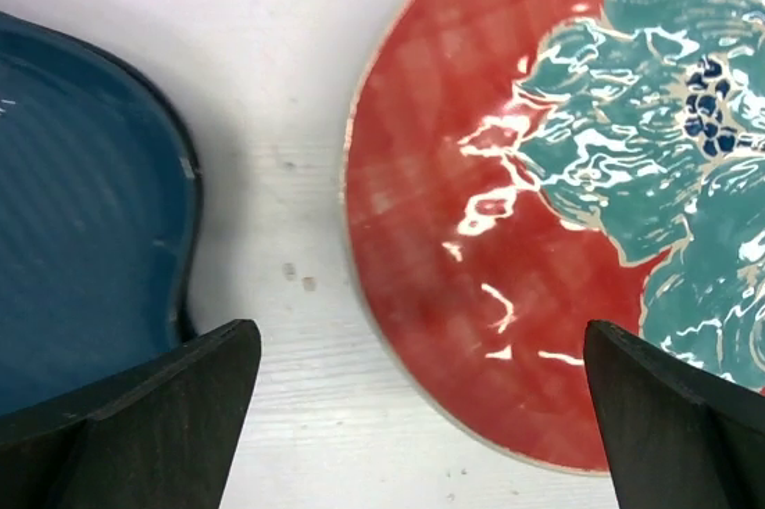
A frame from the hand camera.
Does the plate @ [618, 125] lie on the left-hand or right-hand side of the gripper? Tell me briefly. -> I'd say right.
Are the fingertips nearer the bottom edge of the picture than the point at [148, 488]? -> No.
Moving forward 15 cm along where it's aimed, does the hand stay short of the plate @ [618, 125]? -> No
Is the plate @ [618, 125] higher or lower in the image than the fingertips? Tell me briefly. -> In the image, the plate @ [618, 125] appears higher than the fingertips.
